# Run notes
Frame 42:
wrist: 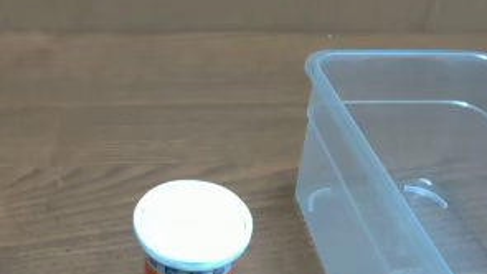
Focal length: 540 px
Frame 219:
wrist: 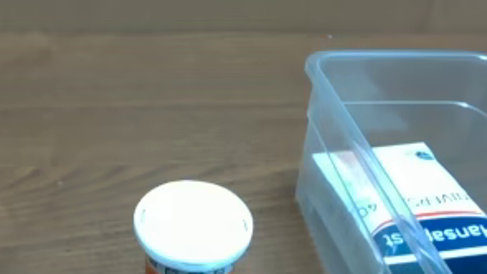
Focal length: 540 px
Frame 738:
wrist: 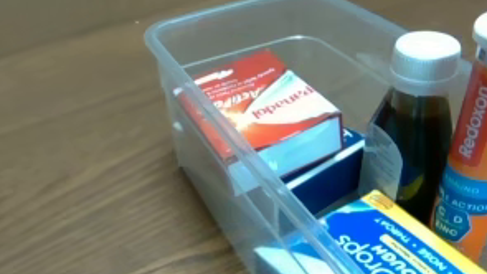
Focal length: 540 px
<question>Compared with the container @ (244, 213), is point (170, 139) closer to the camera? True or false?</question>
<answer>false</answer>
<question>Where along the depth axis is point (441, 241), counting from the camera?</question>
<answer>approx. 27.1 cm</answer>
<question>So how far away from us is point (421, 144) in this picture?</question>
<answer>approx. 28.4 cm</answer>
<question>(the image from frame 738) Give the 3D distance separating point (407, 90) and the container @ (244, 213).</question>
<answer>approx. 10.0 cm</answer>
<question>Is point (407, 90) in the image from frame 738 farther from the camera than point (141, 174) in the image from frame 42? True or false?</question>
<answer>false</answer>
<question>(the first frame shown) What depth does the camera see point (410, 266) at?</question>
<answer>approx. 22.2 cm</answer>
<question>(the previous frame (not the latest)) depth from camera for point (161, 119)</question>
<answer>approx. 44.9 cm</answer>
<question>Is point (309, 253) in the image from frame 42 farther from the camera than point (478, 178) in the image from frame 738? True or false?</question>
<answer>true</answer>
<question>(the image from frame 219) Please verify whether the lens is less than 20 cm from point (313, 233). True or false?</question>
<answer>false</answer>
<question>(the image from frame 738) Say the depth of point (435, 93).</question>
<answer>approx. 27.4 cm</answer>
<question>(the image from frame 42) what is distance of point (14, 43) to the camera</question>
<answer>approx. 53.9 cm</answer>
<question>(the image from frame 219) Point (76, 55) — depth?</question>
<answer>approx. 53.4 cm</answer>
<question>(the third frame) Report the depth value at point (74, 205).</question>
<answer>approx. 36.0 cm</answer>
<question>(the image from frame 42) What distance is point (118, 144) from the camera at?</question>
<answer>approx. 41.1 cm</answer>
